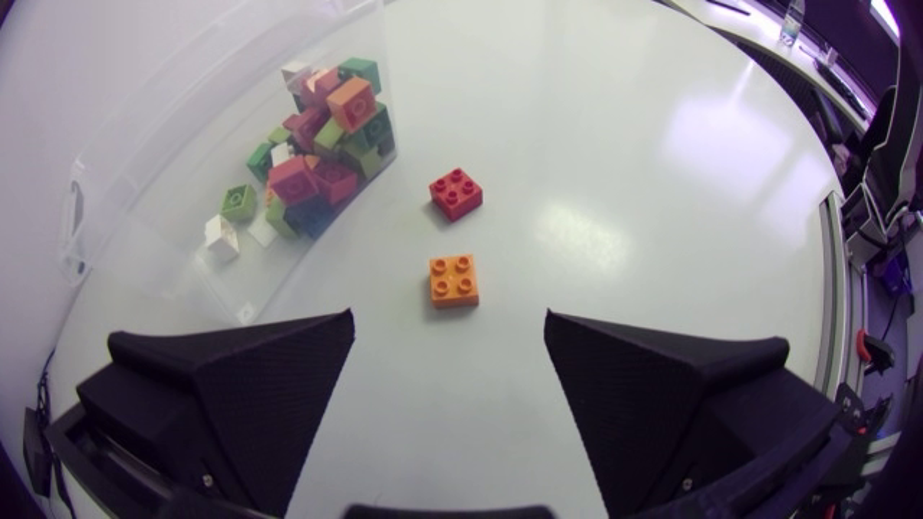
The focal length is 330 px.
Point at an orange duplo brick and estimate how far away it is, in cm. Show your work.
Location: (453, 278)
Opposite edges: (451, 257), (455, 306)
Size in the image = sqrt((455 - 451)^2 + (306 - 257)^2) = 49 px
True size ≈ 3.4 cm
Distance = focal length * true size / size in the image = 330 * 3.4 / 49 = 22.9 cm
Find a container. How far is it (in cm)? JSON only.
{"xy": [286, 59], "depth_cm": 14.7}
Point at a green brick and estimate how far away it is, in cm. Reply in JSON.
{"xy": [238, 203], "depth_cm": 17.6}
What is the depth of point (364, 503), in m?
0.16
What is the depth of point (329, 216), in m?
0.27
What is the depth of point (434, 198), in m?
0.27
